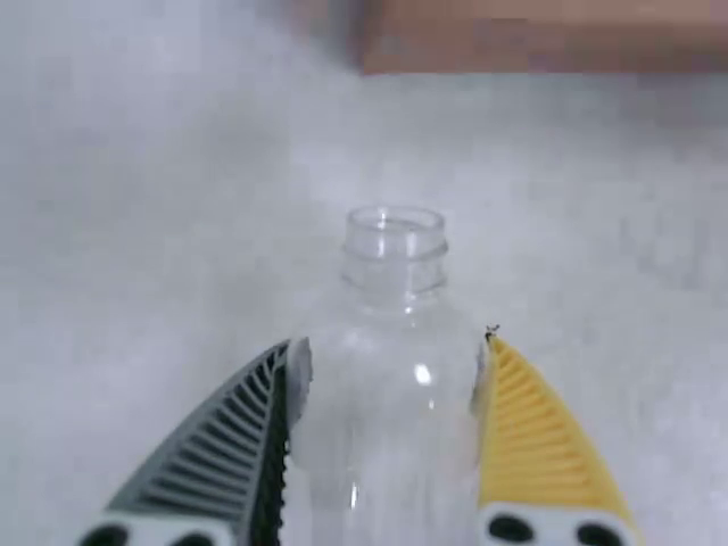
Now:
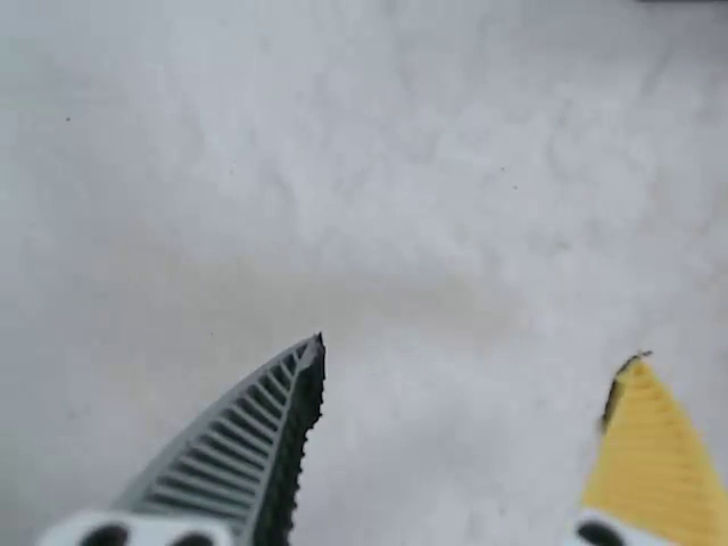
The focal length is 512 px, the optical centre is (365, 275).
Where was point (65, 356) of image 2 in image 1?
out of view
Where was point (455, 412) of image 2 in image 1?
hidden
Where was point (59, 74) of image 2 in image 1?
out of view
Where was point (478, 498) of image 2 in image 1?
out of view
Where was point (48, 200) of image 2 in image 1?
out of view
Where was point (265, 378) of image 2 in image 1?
on the gripper
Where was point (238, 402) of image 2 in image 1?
on the gripper
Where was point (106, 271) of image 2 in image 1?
out of view
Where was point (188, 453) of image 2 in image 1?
on the gripper
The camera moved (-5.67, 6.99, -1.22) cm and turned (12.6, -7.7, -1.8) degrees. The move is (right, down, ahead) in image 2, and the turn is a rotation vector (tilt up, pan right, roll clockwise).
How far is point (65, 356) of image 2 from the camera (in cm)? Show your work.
In image 1: out of view, so can't triangulate
Depth by eye ~ 17.6 cm
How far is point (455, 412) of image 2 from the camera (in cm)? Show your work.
In image 1: hidden, so can't triangulate
Depth by eye ~ 16.2 cm
